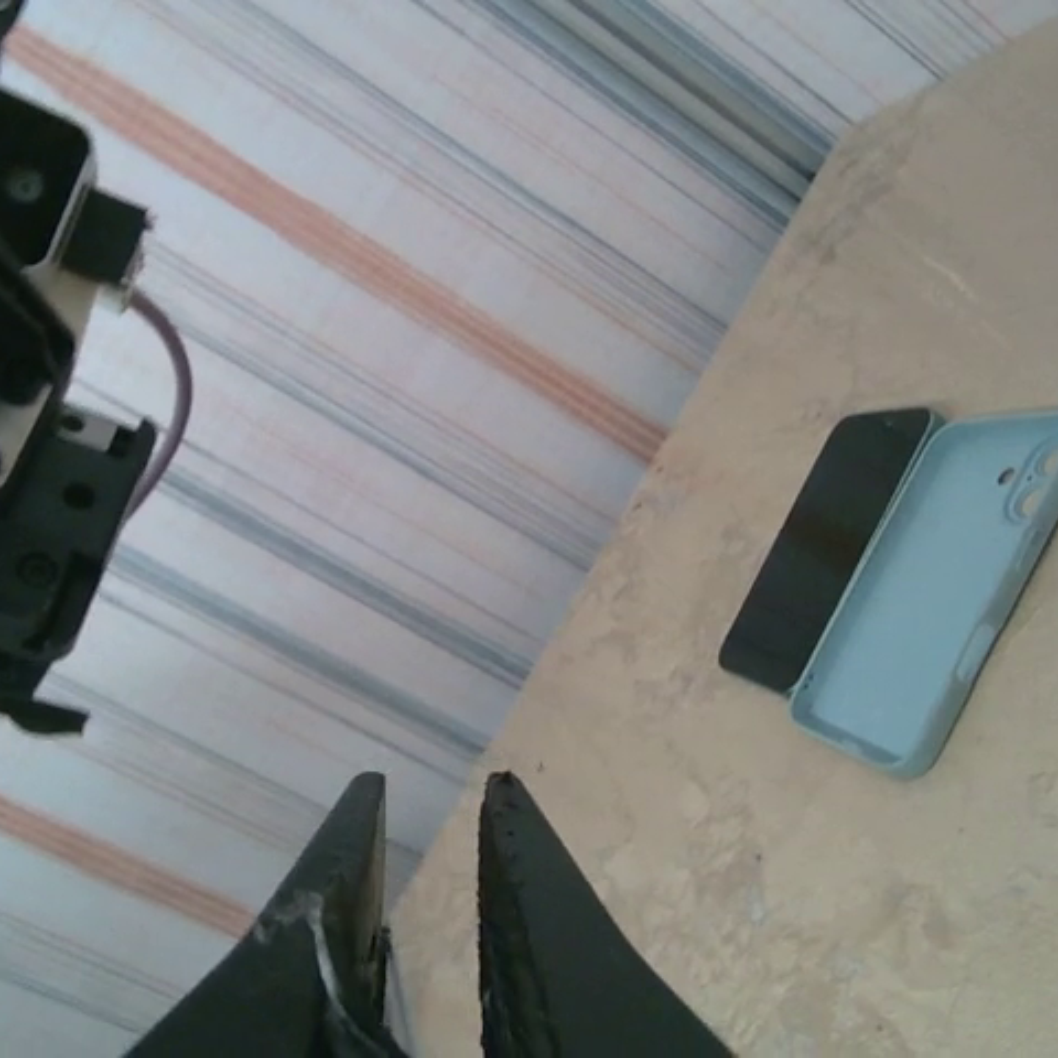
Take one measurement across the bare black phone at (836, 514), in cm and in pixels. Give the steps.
Physical size ≈ 14.6 cm
Edges: (748, 677), (894, 410)
Size in pixels = √((894 - 748)² + (677 - 410)²) = 304 px
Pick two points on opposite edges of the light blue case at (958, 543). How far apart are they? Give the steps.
Physical size ≈ 15.1 cm
Edges: (850, 752), (1028, 412)
Size in pixels = √((1028 - 850)² + (752 - 412)²) = 384 px
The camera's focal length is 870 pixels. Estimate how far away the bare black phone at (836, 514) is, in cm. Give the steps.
Distance from the camera = focal length × physical size / size in pixels = 870 × 14.6 / 304 = 41.8 cm
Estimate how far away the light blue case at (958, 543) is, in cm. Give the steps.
Distance from the camera = focal length × physical size / size in pixels = 870 × 15.1 / 384 = 34.2 cm
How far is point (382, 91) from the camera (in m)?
0.670
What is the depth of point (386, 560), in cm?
71.2
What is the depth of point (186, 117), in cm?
65.1
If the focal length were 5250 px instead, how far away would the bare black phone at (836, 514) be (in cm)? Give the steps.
Distance from the camera = focal length × physical size / size in pixels = 5250 × 14.6 / 304 = 252.1 cm
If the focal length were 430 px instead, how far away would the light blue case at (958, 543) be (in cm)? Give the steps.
Distance from the camera = focal length × physical size / size in pixels = 430 × 15.1 / 384 = 16.9 cm
